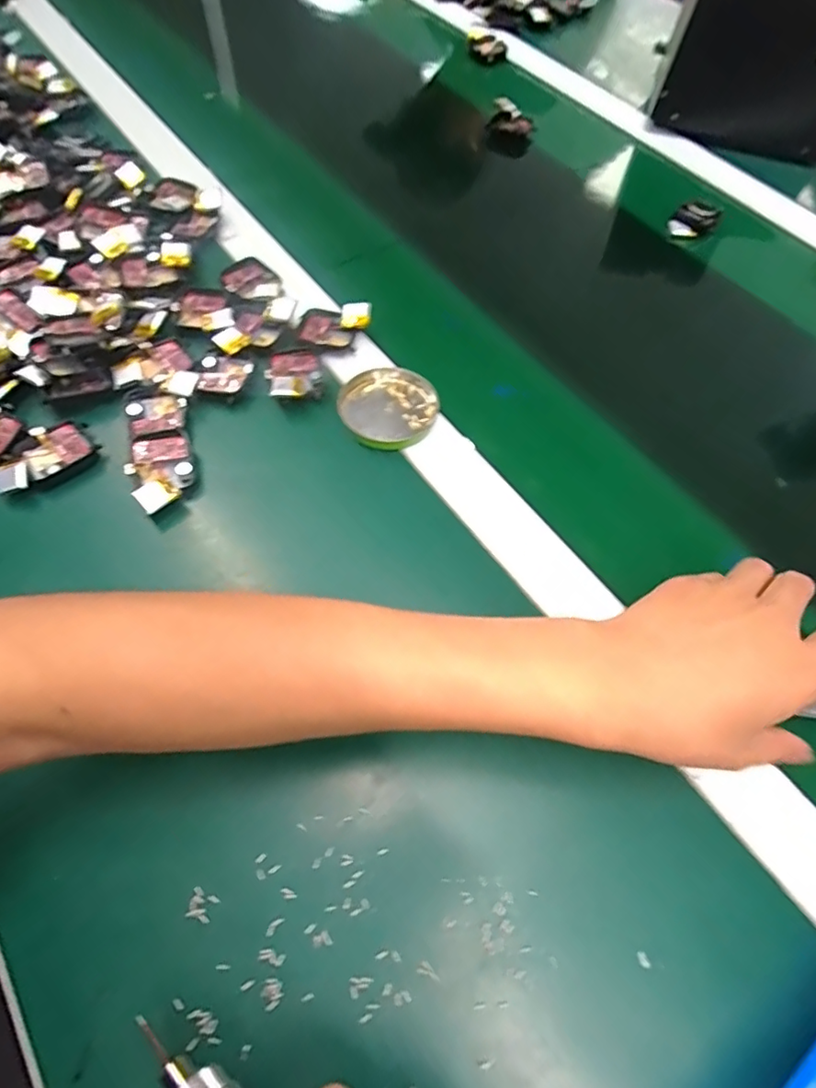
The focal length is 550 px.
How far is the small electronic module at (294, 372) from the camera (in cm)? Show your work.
Edge pixels: (265, 375), (322, 375)
Physical size ≈ 3.9 cm
Size in pixels = 322 - 265 = 57 px
Depth = focal length · physical size / size in pixels = 550 · 3.9 / 57 = 37.6 cm
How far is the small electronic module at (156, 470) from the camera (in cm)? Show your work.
Edge pixels: (154, 436), (154, 516)
Physical size ≈ 4.9 cm
Size in pixels = 516 - 436 = 80 px
Depth = focal length · physical size / size in pixels = 550 · 4.9 / 80 = 33.7 cm
